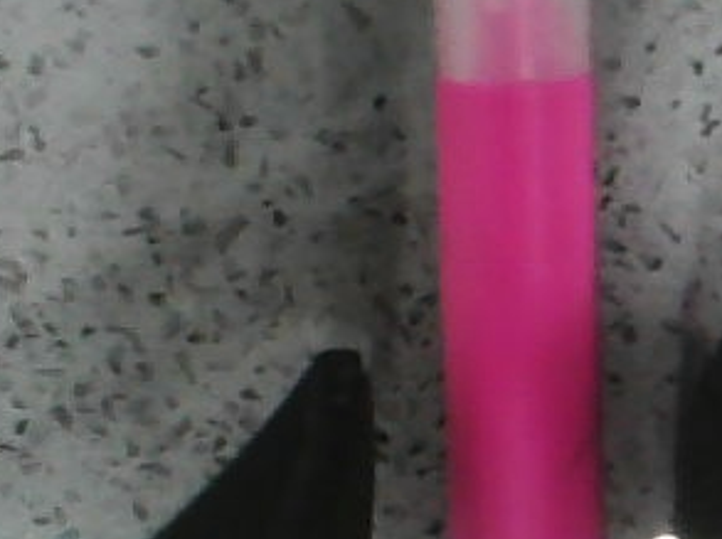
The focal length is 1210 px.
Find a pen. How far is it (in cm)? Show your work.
Location: (523, 269)
Edge pixels: (439, 211), (594, 207)
Size in pixels = √((594 - 439)² + (211 - 207)²) = 155 px
Physical size ≈ 1.5 cm
Distance = focal length · physical size / size in pixels = 1210 · 1.5 / 155 = 11.7 cm
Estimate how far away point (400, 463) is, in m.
0.13
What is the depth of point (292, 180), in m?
0.13
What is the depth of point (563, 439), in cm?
11.7
